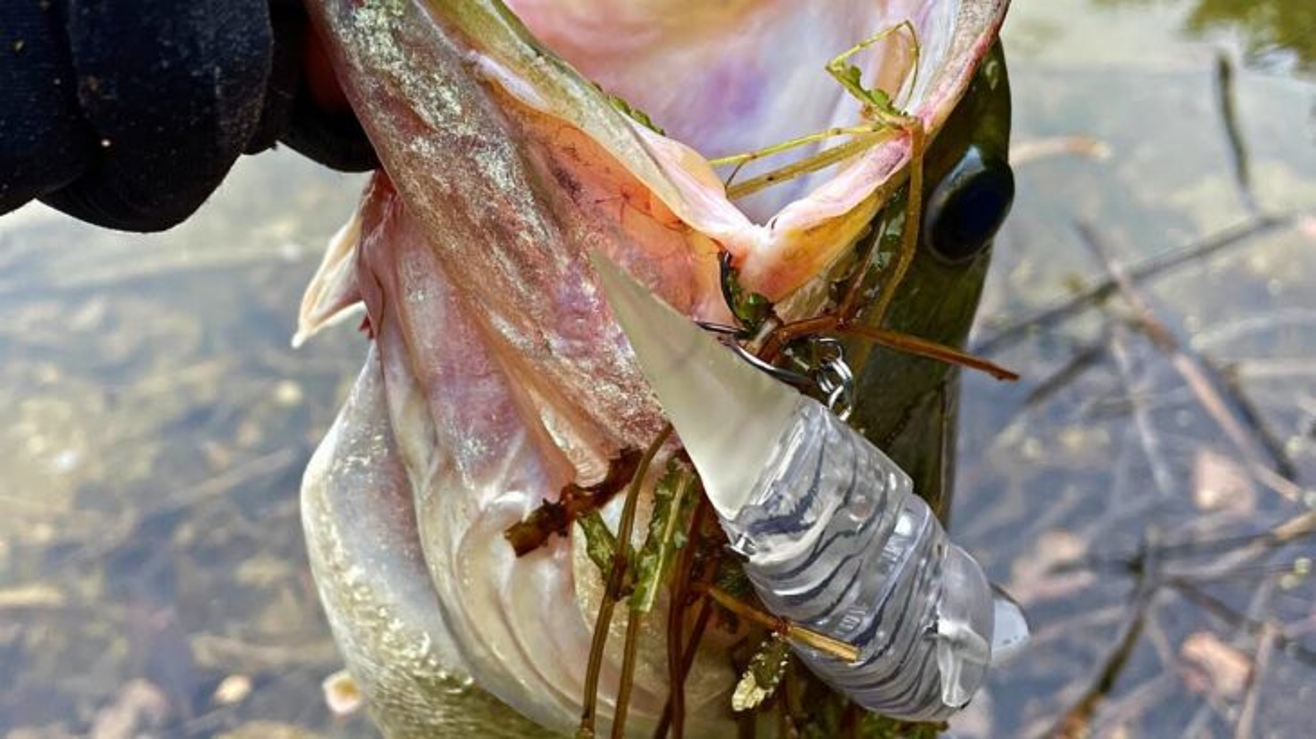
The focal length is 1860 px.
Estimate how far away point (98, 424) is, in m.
0.63
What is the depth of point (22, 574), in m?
0.58
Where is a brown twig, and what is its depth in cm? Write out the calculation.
Position in the image: (1134, 276)
Endpoints: (972, 348), (1286, 215)
Size in the image = √((1286 − 972)² + (348 − 215)²) = 341 px
Physical size ≈ 12.6 cm
Distance from the camera = focal length × physical size ÷ size in the image = 1860 × 12.6 ÷ 341 = 68.7 cm
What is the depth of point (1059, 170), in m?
0.75
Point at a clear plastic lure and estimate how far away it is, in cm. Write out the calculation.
Position in the image: (822, 521)
Endpoints: (595, 258), (974, 691)
Size in the image = √((974 − 595)² + (691 − 258)²) = 575 px
Physical size ≈ 7.6 cm
Distance from the camera = focal length × physical size ÷ size in the image = 1860 × 7.6 ÷ 575 = 24.6 cm
